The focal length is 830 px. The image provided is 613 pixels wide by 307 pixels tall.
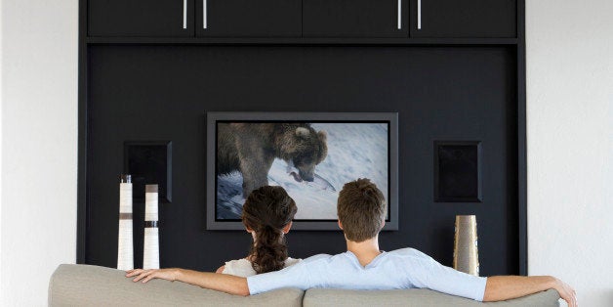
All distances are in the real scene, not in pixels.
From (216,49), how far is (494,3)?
1.81 m

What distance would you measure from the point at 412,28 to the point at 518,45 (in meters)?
0.68

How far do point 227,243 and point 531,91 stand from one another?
7.09 ft

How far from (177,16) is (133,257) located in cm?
155

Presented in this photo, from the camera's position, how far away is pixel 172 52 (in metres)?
5.39

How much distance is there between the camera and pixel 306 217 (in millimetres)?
5273

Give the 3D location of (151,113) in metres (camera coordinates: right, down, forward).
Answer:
(-1.00, -0.26, 5.39)

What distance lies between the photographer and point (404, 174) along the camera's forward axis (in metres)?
5.34

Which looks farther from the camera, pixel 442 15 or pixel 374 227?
pixel 442 15

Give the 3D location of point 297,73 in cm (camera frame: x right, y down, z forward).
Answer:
(-6, -51, 538)

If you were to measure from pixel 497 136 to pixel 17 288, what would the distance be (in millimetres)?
3193

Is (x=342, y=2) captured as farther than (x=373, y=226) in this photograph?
Yes

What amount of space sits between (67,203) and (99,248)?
35 cm

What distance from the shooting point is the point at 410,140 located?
5348 millimetres

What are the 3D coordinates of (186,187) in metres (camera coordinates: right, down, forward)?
(-0.77, 0.22, 5.35)

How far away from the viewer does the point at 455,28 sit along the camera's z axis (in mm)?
5316

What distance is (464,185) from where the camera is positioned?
5320mm

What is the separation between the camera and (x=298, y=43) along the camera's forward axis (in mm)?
5305

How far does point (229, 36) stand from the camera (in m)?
5.31

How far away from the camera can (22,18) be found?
17.4 feet

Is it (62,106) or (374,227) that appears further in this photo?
(62,106)
